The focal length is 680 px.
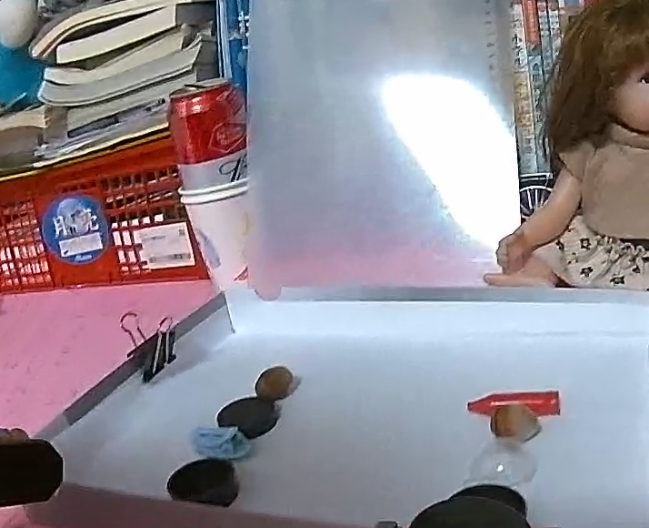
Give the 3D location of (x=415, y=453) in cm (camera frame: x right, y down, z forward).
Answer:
(4.2, 9.0, 31.1)

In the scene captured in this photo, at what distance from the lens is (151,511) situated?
10.32 inches

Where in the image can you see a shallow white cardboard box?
(648, 434)

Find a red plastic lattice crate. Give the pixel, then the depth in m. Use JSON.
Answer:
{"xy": [86, 234], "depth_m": 0.725}

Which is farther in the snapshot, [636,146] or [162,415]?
[636,146]

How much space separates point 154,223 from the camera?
0.683m

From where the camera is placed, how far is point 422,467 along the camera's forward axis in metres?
0.300

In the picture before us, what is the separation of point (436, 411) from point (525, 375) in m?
0.057

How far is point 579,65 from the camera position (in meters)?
0.430

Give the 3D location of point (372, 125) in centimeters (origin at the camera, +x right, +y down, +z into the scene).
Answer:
(3.7, -11.6, 55.7)

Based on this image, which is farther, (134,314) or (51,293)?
(51,293)

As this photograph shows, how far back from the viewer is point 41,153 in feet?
2.254

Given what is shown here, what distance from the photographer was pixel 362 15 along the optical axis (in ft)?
1.852

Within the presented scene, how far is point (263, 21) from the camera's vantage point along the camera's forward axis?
58.5 centimetres

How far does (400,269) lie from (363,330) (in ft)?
0.330

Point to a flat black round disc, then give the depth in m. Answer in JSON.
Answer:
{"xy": [200, 480], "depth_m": 0.308}

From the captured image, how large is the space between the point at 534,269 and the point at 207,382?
0.246 m

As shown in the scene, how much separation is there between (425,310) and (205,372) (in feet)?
0.491

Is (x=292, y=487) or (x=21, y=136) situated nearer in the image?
(x=292, y=487)

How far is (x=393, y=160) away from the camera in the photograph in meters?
0.550
